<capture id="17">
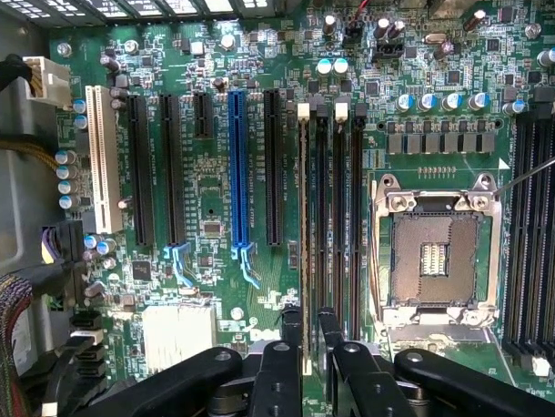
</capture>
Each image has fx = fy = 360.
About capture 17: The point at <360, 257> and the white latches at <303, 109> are 9.3 cm apart.
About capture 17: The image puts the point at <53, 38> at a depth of 21.6 cm.
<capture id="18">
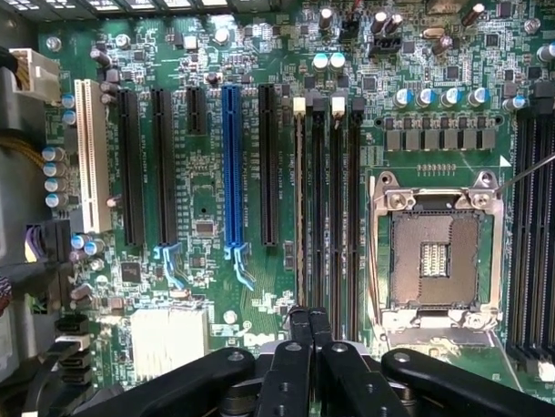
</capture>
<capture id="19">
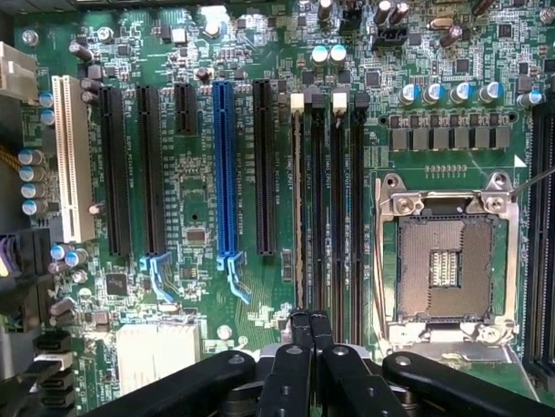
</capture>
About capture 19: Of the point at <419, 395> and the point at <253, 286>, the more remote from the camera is the point at <253, 286>.
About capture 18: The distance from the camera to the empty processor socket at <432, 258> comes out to 20.6 cm.
